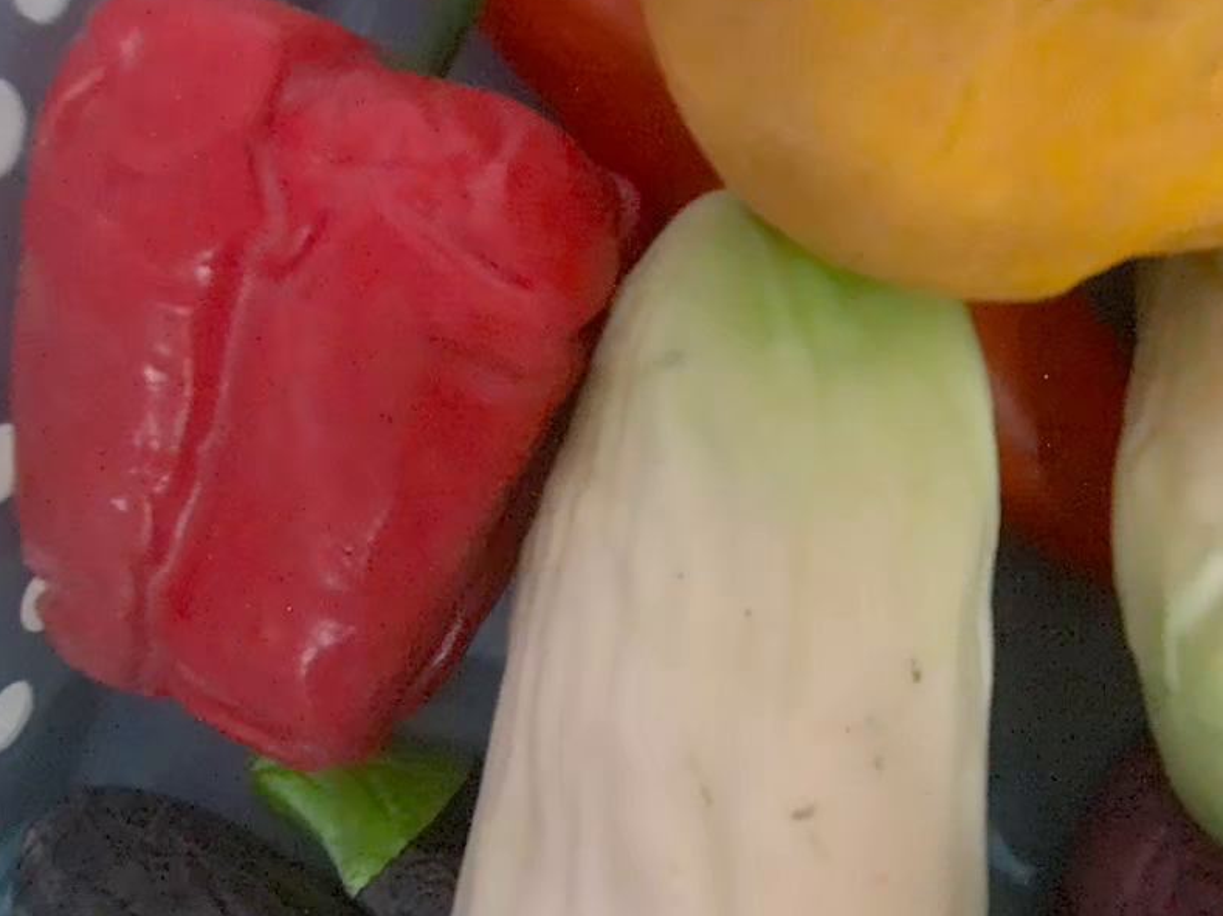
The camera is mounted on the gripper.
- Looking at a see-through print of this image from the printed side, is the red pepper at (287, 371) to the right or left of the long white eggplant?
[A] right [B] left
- B
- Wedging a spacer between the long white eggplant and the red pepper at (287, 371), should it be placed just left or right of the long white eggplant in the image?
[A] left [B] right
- A
